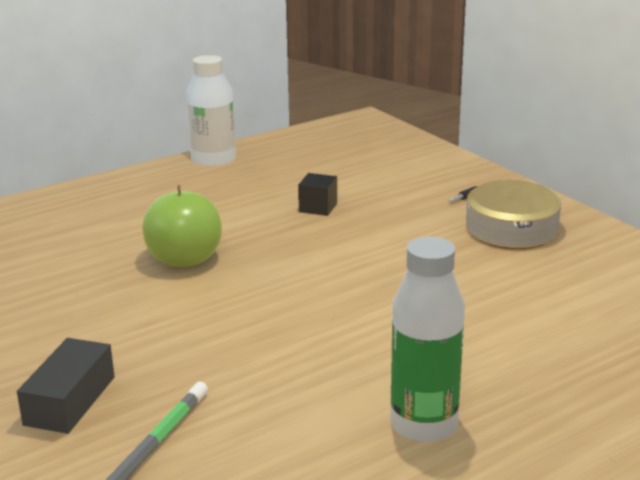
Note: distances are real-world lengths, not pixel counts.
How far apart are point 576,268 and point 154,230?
1.196 feet

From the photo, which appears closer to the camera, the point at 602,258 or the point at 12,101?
the point at 602,258

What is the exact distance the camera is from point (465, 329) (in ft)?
2.665

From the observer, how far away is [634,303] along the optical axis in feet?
2.771

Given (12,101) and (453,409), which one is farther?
(12,101)

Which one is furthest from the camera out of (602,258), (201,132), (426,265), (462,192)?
(201,132)

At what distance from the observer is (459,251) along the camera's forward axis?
930 millimetres

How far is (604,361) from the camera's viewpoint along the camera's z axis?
770 millimetres

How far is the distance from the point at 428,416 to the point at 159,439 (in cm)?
17.8

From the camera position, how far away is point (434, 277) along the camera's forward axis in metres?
0.643

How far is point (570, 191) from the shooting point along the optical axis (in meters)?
1.250

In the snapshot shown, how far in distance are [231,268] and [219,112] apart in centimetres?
24.4

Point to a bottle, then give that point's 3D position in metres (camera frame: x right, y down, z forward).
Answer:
(210,113), at (-0.115, -0.133, 1.088)

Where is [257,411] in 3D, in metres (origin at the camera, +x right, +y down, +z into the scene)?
(-0.043, 0.119, 0.720)

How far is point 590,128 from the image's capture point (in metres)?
1.196

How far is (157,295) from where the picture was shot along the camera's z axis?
86.6 centimetres

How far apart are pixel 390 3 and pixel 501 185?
132.44 inches

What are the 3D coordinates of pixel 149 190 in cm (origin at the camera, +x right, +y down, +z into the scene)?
(-17.4, -5.1, 105.9)
